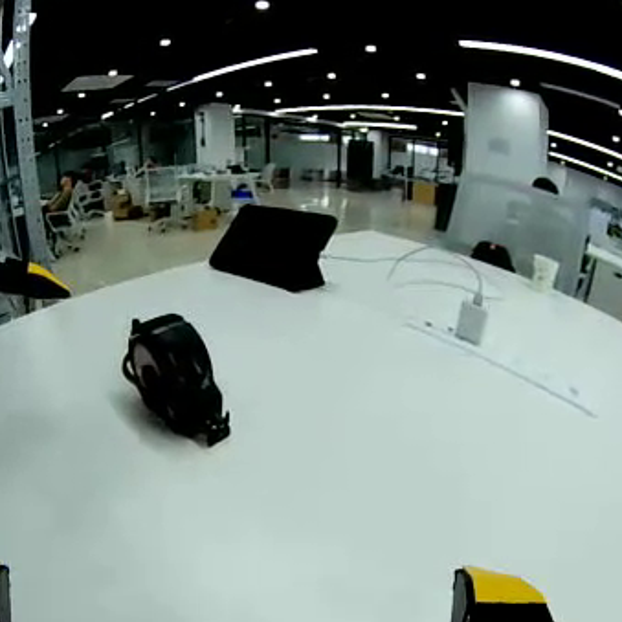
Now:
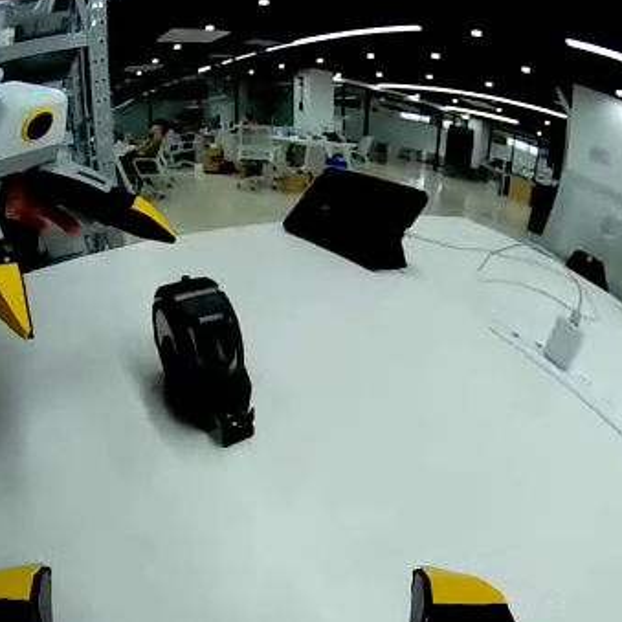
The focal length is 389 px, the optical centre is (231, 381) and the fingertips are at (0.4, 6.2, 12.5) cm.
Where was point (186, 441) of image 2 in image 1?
[174, 449]
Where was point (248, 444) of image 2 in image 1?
[228, 445]
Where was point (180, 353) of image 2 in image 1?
[163, 375]
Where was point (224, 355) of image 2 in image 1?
[201, 370]
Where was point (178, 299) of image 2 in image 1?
[156, 333]
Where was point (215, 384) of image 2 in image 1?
[195, 396]
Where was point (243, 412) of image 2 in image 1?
[219, 416]
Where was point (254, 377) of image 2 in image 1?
[222, 388]
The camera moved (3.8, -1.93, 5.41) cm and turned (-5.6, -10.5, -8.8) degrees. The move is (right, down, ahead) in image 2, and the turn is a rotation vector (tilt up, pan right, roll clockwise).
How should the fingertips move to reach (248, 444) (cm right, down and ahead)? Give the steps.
Match in image 1: (228, 445)
Lens distortion: small
Corrected for the turn = (228, 445) rotated by (5.6, 10.5, 8.8) degrees = (292, 411)
Shift in x = 292 - 248 = 44 px
Pixels from centre = 292 - 231 = 61 px
Depth = (focal length * move right - pixels from centre * move ahead) / shift = (389 * 3.8 - 61 * 5.41) / 44 = (1478.2 - 330.01) / 44 = 1148.19 / 44 = 26.1 cm
Right of the camera = (x - centre x) * depth / focal length = (248 - 231) * 26.1 / 389 = 1.1 cm
Down from the camera = (y - centre y) * depth / focal length = (444 - 381) * 26.1 / 389 = 4.2 cm
Offset = (right, down, depth) - fingertips = (1.1, 4.2, 26.1) - (0.4, 6.2, 12.5) = (0.7, -2.0, 13.6) cm
If I closed now, would that point be between the fingertips? no
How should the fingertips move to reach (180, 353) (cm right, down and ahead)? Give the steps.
Match in image 1: (163, 375)
Lens distortion: small
Corrected for the turn = (163, 375) rotated by (5.6, 10.5, 8.8) degrees = (239, 332)
Shift in x = 239 - 180 = 59 px
Pixels from centre = 239 - 231 = 8 px
Depth = (focal length * move right - pixels from centre * move ahead) / shift = (389 * 3.8 - 8 * 5.41) / 59 = (1478.2 - 43.28) / 59 = 1434.92 / 59 = 24.3 cm
Right of the camera = (x - centre x) * depth / focal length = (180 - 231) * 24.3 / 389 = -3.2 cm
Down from the camera = (y - centre y) * depth / focal length = (353 - 381) * 24.3 / 389 = -1.7 cm
Offset = (right, down, depth) - fingertips = (-3.2, -1.7, 24.3) - (0.4, 6.2, 12.5) = (-3.6, -7.9, 11.8) cm
If I closed now, would that point be between the fingertips? no
